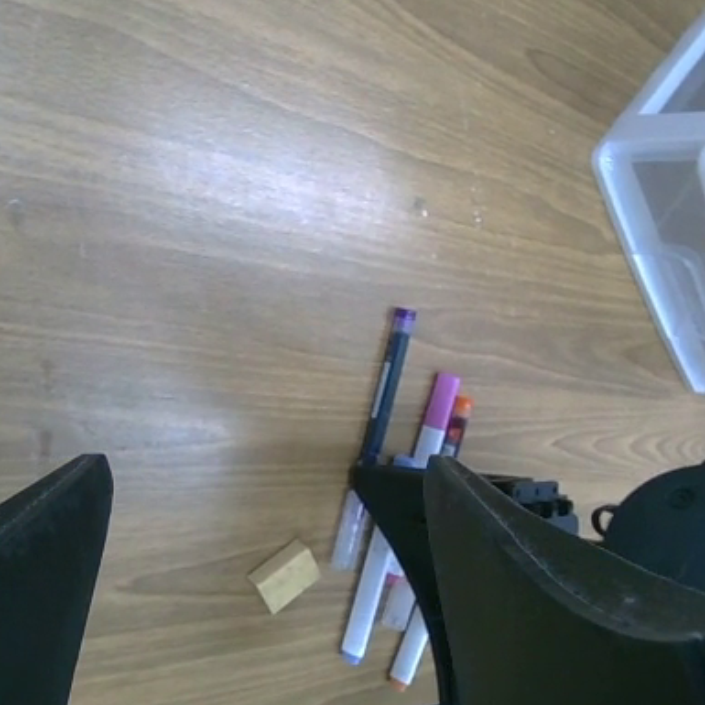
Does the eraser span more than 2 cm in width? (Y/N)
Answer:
Y
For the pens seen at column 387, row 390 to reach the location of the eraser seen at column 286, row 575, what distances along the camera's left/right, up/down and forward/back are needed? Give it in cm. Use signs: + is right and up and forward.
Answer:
(-5.1, -9.2, -0.8)
